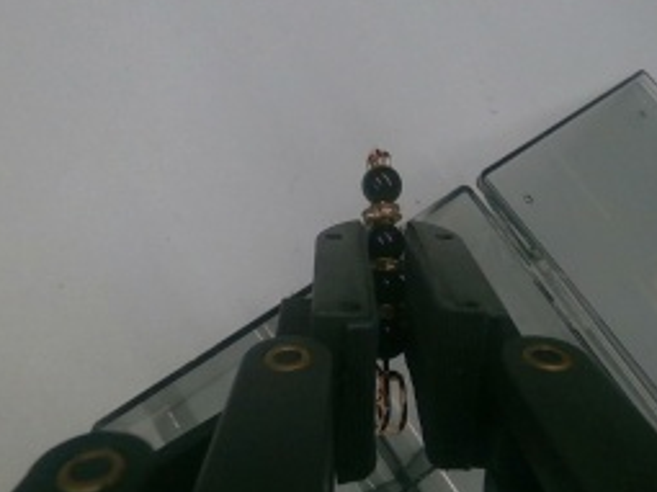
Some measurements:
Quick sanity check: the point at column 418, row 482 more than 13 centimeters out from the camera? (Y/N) Y
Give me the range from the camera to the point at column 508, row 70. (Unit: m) 0.235 meters
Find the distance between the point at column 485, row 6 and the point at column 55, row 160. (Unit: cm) 18.7 centimeters
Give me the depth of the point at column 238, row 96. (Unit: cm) 21.4 centimeters
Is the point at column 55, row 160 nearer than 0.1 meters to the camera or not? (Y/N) N
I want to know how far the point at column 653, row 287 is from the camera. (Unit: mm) 216 millimeters
